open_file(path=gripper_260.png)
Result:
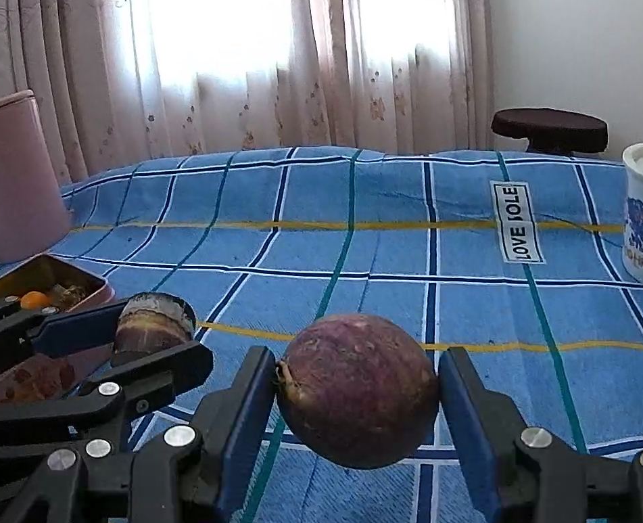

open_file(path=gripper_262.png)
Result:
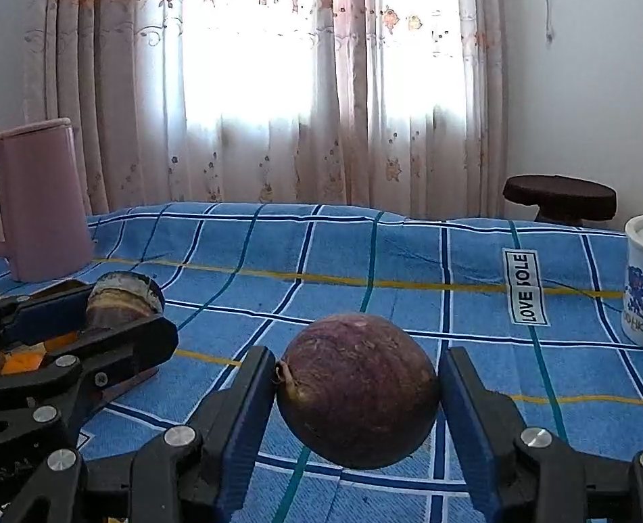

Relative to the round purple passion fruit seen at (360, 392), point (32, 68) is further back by 70 cm.
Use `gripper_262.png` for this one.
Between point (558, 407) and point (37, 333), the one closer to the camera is point (37, 333).
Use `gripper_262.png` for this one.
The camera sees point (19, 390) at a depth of 9 cm.
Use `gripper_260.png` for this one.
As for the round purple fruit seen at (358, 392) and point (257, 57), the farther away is point (257, 57).
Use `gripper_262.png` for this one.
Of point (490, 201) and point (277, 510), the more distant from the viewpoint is point (490, 201).
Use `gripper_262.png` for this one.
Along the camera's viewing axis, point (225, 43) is 118 cm out.
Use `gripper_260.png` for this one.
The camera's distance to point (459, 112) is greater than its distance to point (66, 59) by 116 cm.
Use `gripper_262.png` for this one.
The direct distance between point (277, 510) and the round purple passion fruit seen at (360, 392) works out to 13 cm.
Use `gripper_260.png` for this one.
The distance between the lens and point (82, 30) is 87 cm.
